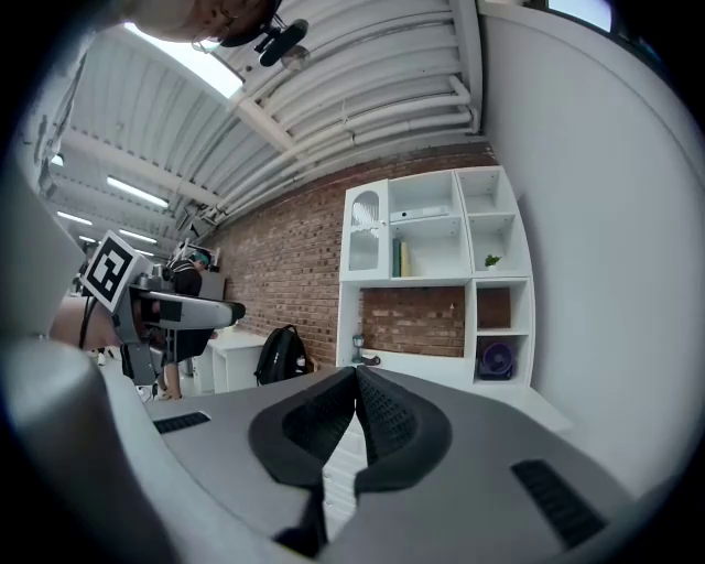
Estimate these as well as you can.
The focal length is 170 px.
**Who is nearer to the camera, point (260, 234) or the fan at pixel (495, 360)?**
The fan at pixel (495, 360)

**Work out how far point (386, 273) is from the fan at pixel (495, 360). Give it in millimeters.**
About 729 millimeters

**Quick one: depth of point (393, 337)? Give it in millimeters.**
About 1146 millimeters

**what depth is point (386, 273) at
Give it in millimeters.**
About 891 millimeters

